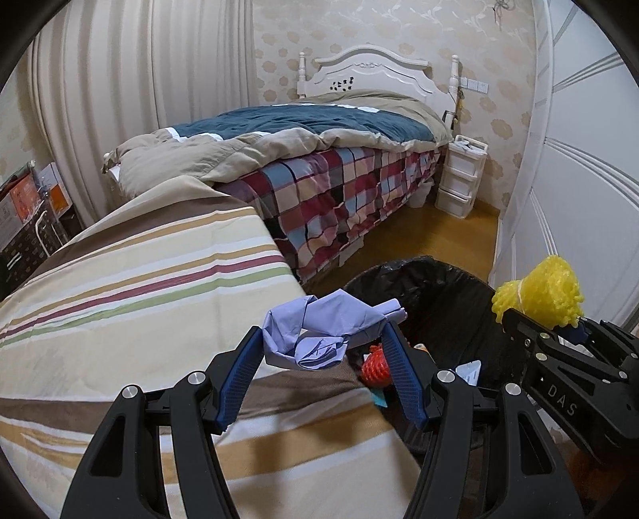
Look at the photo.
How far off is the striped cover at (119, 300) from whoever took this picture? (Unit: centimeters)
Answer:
18.9
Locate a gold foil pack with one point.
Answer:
not in the image
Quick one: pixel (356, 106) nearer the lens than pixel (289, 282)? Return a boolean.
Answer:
false
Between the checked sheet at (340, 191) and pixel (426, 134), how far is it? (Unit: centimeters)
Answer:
79.1
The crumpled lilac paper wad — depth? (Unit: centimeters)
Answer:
10.7
